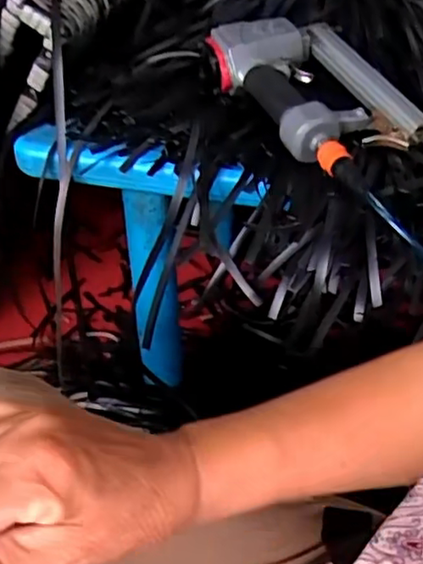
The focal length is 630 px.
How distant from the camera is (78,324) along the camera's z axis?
1.158 meters

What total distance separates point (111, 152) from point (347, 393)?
0.415 meters

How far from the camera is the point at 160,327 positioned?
2.960ft

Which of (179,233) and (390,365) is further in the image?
(179,233)

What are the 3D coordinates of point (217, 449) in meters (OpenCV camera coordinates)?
(0.004, 0.086, 0.323)

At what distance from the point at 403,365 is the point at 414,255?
0.711 ft

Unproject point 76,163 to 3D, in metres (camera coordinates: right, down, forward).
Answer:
(-0.138, -0.123, 0.674)

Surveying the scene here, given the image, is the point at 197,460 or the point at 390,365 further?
the point at 390,365

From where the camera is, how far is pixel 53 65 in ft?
2.206

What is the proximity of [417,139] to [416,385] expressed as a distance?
1.148ft

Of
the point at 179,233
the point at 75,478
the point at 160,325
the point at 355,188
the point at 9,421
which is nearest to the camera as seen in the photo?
the point at 75,478

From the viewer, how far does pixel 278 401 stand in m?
0.347

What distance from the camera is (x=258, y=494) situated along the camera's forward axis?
1.049 feet

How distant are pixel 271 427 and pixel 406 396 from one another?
76mm

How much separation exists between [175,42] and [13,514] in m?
0.670

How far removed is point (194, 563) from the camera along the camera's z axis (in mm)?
378

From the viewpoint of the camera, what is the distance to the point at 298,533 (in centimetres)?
39.5

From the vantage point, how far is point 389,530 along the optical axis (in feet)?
0.829

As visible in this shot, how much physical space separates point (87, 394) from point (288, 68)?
0.579 metres

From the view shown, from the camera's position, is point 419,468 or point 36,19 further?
point 36,19

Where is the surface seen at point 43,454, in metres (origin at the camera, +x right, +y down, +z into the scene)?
(-0.071, 0.074, 0.278)

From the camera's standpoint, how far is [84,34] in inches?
27.13

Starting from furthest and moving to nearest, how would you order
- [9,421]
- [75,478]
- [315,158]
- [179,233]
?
1. [179,233]
2. [315,158]
3. [9,421]
4. [75,478]
